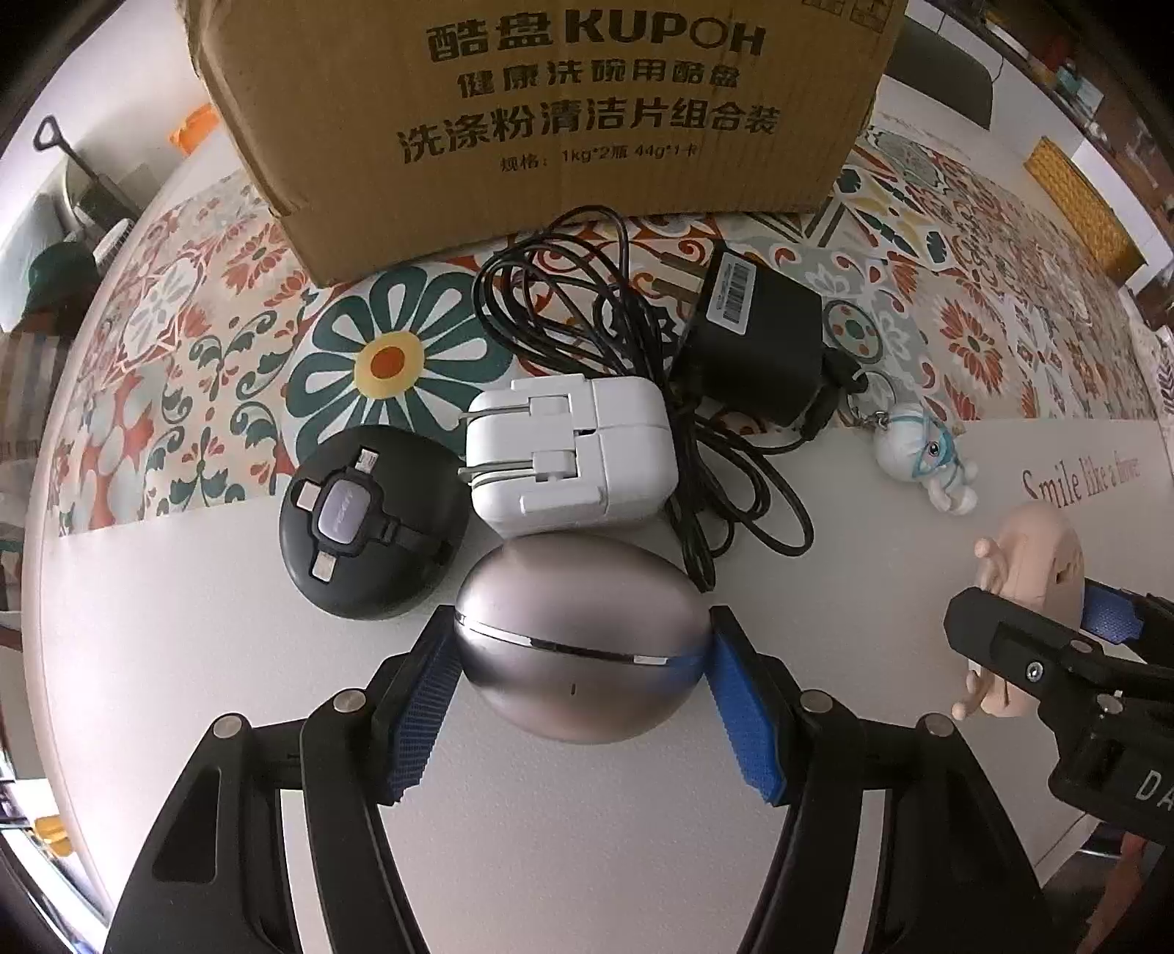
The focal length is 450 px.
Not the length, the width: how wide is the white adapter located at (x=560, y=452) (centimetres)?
4.3 centimetres.
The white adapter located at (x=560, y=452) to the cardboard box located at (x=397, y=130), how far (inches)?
4.5 inches.
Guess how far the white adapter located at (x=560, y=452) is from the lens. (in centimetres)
9.0 centimetres.
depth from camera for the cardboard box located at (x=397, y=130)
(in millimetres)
94 millimetres.
